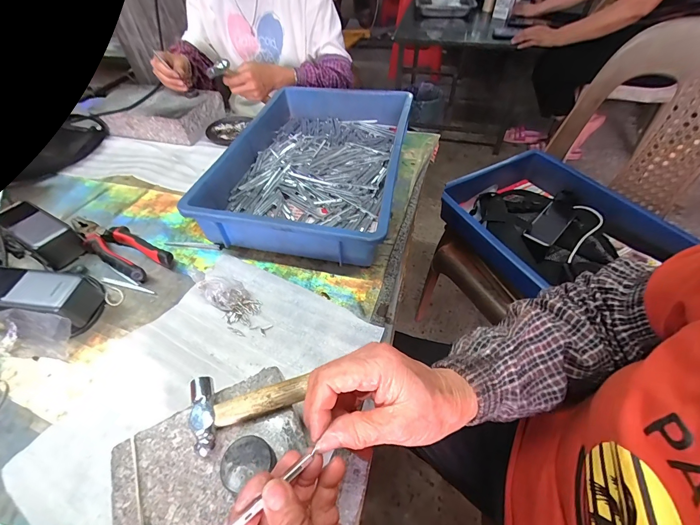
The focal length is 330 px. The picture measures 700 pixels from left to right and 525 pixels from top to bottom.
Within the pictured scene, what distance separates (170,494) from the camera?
252 mm

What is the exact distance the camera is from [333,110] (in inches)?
29.36

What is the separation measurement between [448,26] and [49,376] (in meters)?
1.975

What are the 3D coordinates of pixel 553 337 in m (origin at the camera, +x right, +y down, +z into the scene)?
(0.173, 0.064, 0.278)

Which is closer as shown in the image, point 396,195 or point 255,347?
point 255,347

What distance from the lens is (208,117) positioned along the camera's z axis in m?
0.762

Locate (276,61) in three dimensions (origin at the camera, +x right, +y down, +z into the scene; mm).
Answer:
(-212, -583, 945)

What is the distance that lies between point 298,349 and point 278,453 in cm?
13.4

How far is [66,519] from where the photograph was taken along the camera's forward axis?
28.7 centimetres

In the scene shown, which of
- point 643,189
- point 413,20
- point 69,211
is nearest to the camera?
point 69,211

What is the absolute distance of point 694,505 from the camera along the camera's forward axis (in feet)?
0.553

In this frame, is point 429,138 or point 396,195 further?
point 429,138

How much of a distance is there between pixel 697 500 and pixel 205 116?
89.8cm

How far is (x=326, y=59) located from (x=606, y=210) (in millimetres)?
776

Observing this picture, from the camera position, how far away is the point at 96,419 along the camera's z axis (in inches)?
13.54

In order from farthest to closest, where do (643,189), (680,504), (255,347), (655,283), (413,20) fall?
(413,20) > (643,189) > (255,347) > (655,283) > (680,504)

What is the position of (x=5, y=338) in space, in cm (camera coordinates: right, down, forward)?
(-41.9, 9.3, 39.7)

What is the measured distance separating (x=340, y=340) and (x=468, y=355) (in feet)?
0.546

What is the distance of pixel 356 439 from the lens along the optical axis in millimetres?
212

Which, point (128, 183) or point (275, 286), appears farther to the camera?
point (128, 183)

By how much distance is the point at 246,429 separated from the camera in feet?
0.922

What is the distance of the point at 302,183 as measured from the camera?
1.893ft

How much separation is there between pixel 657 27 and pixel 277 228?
762 millimetres
